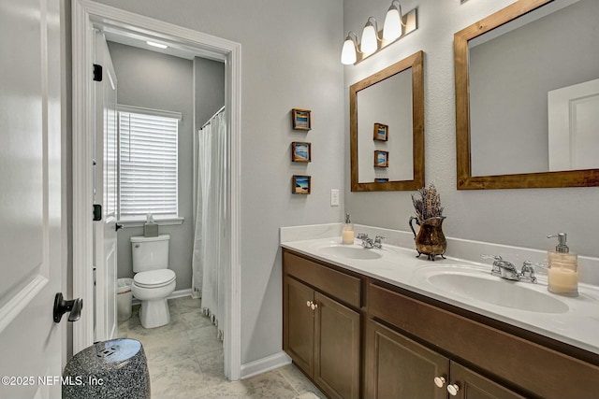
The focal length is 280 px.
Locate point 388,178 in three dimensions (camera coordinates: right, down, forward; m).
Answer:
(0.61, -0.15, 1.91)

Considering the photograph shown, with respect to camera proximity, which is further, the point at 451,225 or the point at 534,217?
the point at 451,225

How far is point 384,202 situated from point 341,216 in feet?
1.46

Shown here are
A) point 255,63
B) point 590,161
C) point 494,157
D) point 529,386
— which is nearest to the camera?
point 529,386

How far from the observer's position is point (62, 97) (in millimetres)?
1290

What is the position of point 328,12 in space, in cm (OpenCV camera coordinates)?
(22, -147, 219)

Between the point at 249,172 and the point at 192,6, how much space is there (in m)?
1.06

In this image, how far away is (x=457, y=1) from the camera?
1.50 metres

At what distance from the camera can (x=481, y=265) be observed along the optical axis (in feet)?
4.44

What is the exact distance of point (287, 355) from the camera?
2006mm

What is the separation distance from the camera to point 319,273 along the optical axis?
158cm

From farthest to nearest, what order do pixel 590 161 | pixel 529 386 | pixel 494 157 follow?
pixel 494 157
pixel 590 161
pixel 529 386

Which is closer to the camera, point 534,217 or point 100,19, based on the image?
point 534,217

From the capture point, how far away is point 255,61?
74.6 inches

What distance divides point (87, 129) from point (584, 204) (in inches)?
88.6

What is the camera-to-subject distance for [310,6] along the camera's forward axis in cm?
210

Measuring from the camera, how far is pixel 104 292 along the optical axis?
1.64m

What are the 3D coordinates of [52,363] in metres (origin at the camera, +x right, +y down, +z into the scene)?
(-0.57, 0.38, 0.65)

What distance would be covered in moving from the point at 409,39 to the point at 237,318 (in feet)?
6.93

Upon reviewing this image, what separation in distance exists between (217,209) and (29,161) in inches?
79.6

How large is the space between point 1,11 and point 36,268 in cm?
43

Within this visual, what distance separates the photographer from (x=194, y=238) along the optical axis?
10.7ft

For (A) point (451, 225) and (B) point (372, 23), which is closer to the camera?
(A) point (451, 225)
